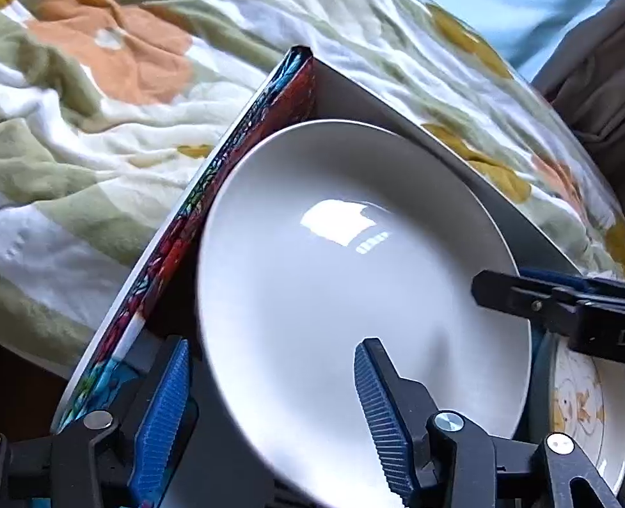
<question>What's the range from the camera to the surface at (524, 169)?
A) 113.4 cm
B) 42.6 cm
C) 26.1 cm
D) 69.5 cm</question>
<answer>D</answer>
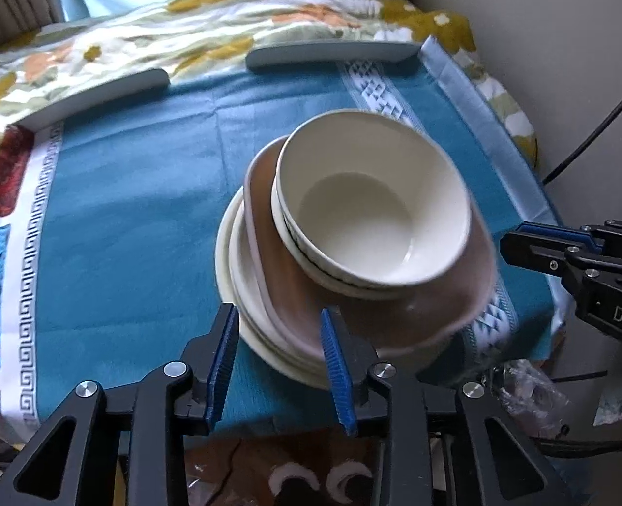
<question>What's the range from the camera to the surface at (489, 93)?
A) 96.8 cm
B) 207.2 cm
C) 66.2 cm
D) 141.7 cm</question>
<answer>C</answer>
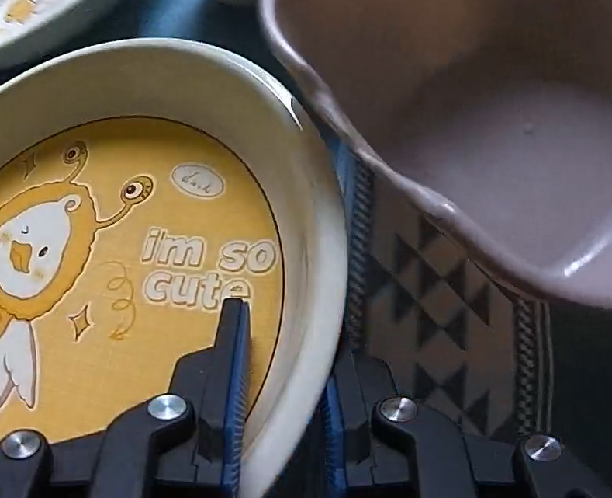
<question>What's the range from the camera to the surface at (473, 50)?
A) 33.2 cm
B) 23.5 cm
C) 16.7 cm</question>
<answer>C</answer>
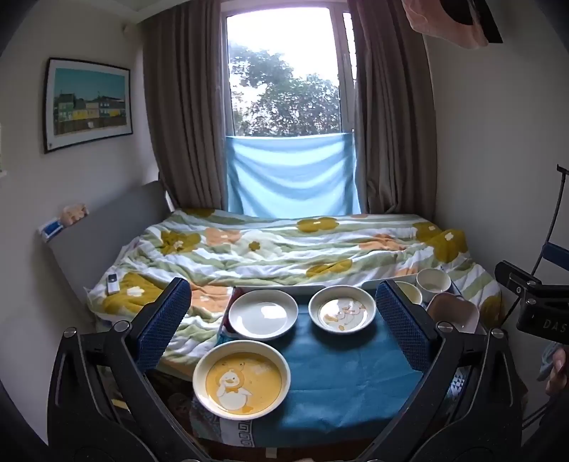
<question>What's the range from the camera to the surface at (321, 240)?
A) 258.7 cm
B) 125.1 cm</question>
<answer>B</answer>
